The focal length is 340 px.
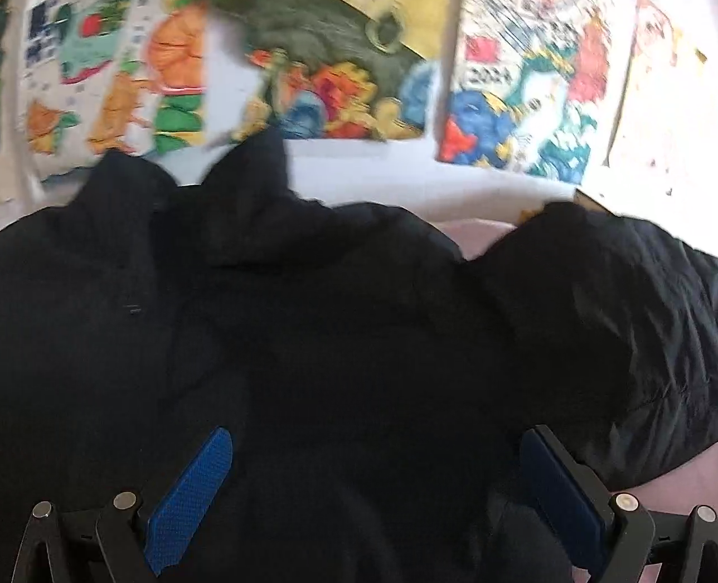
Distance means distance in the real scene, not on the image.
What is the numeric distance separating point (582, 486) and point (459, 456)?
88 mm

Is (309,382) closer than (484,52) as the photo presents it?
Yes

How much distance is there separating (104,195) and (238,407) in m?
0.22

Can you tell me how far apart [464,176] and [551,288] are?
0.26 metres

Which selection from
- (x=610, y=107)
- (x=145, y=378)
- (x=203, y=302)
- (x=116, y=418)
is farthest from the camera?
(x=610, y=107)

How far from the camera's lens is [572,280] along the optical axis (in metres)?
0.16

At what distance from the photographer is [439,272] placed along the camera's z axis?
22.2 cm

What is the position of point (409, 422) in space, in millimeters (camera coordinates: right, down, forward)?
(25, 64, 155)

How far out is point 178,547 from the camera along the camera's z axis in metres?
0.06

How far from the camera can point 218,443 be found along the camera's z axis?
0.305 feet

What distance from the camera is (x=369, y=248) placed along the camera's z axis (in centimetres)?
22.1

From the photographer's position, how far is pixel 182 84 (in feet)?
0.86

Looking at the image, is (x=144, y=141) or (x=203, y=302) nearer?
(x=203, y=302)

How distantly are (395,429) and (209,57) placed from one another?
36.2cm

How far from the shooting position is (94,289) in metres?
0.19

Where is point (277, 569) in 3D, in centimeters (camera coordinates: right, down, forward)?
(-3.6, 11.4, 10.1)

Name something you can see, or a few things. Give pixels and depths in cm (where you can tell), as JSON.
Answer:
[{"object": "large black padded jacket", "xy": [316, 343], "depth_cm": 18.6}, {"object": "pink sheet", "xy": [706, 487]}]

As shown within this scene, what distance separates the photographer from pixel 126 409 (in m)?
0.15
